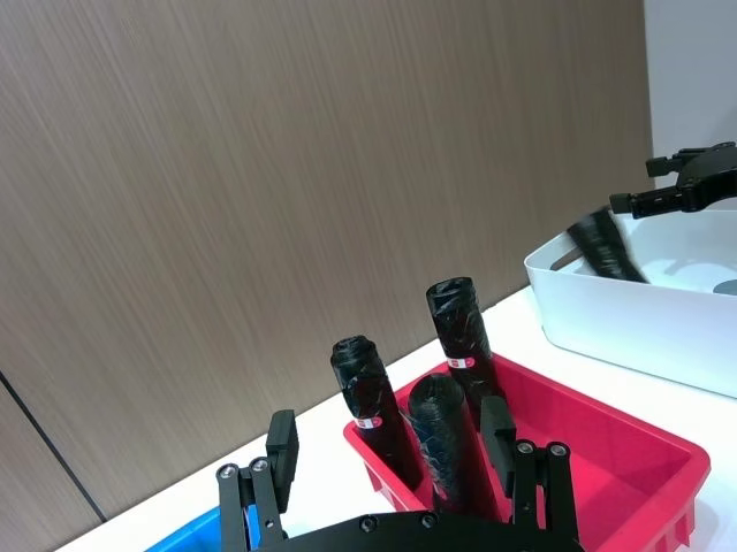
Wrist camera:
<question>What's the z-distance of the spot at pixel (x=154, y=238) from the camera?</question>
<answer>48.7 cm</answer>
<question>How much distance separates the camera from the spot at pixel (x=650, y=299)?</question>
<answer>42.4 cm</answer>
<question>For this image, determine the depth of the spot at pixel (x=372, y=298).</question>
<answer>61.9 cm</answer>
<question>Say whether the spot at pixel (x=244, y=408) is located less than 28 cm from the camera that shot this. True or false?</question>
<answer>False</answer>
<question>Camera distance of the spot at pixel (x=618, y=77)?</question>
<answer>74.4 cm</answer>
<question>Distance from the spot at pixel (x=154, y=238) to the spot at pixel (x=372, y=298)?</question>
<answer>27.9 cm</answer>
